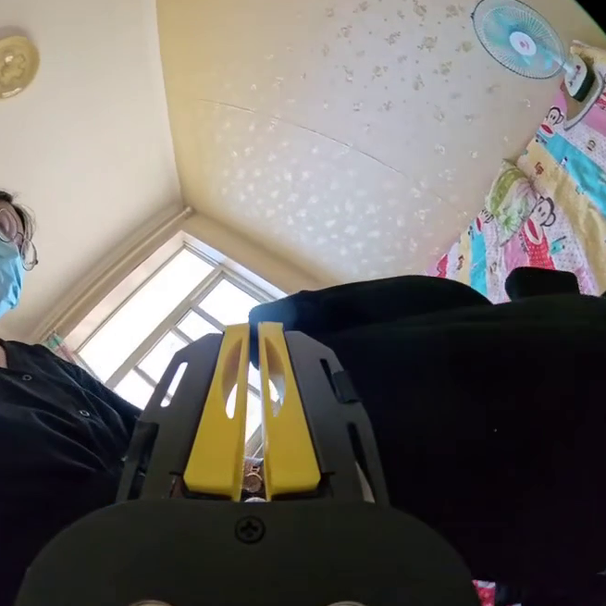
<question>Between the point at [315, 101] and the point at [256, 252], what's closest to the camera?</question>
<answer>The point at [315, 101].</answer>
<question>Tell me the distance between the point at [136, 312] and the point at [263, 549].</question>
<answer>~9.3 ft.</answer>
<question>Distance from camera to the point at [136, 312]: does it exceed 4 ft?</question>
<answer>Yep.</answer>
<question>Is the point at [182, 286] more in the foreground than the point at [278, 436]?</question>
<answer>Nope.</answer>
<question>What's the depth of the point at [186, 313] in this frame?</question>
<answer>~7.9 ft.</answer>
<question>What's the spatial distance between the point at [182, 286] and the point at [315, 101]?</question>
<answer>~7.0 ft.</answer>
